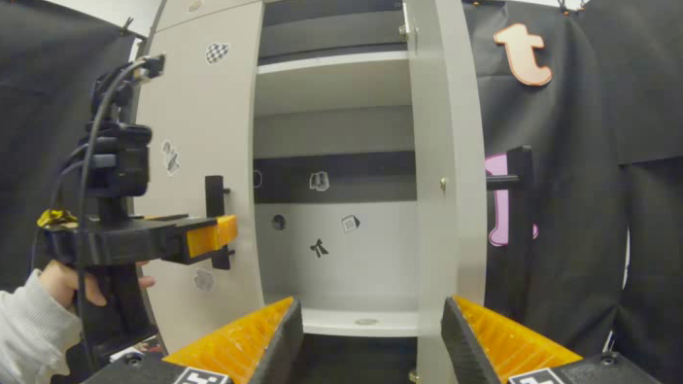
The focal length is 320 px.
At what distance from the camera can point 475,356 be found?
0.089m

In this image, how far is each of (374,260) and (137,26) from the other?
143.8 cm

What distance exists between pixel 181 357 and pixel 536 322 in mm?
1169

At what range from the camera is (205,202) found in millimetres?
446

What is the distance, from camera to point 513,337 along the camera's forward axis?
0.308 feet

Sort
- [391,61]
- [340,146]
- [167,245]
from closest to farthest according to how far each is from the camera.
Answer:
1. [167,245]
2. [391,61]
3. [340,146]

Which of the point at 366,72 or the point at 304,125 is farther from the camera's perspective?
the point at 304,125

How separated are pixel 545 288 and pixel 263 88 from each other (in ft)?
3.498

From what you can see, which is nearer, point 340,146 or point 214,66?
point 214,66

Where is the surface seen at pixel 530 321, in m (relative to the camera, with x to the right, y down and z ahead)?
(0.656, 0.532, 0.864)

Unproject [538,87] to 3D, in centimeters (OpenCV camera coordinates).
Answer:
(65.7, -39.7, 83.8)

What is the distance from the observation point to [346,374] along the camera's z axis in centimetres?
54.4

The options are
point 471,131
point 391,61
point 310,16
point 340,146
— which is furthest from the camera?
point 340,146

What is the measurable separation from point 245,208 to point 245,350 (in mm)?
351

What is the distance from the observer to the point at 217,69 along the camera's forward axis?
1.451ft

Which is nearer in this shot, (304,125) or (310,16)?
(310,16)

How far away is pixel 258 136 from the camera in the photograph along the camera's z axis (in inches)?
29.51

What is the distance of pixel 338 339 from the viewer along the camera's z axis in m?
0.602

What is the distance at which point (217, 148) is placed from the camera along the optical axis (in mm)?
440

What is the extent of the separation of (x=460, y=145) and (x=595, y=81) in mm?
1139

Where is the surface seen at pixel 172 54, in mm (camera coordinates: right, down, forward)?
(-322, -282, 464)

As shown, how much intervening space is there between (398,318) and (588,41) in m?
1.262

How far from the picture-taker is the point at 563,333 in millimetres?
829
